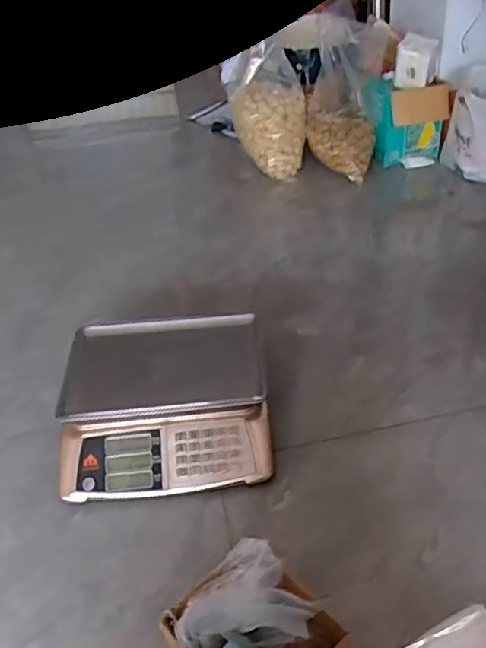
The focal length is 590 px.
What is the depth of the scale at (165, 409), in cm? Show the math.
Opposite edges: (55, 410), (268, 410)
Real size ≈ 35.6 cm
Apparent size = 268 - 55 = 213 px
Distance = focal length × real size / apparent size = 590 × 35.6 / 213 = 98.6 cm
